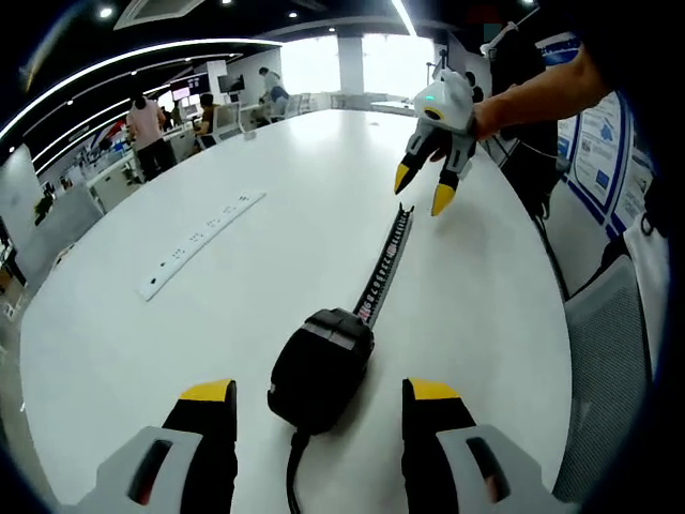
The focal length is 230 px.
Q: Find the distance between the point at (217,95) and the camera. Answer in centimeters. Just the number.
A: 278.9
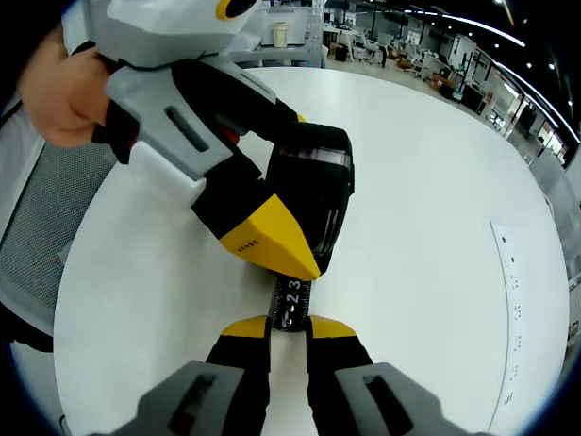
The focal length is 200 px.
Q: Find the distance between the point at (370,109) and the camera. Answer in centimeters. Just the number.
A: 28.6
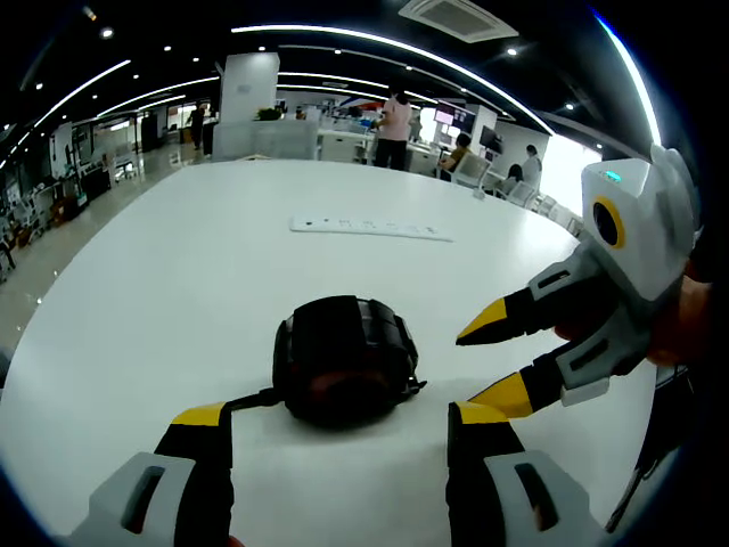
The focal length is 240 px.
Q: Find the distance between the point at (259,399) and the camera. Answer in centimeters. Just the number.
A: 15.4
